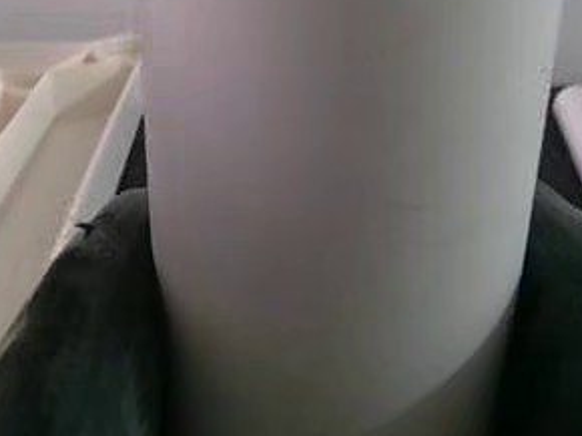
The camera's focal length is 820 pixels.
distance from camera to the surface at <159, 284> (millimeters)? The depth is 74 millimeters.
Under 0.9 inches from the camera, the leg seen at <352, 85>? No
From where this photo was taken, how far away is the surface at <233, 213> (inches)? 2.5 inches.
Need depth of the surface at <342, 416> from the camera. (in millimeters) I'd estimate 69 millimeters.
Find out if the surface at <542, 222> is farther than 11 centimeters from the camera No
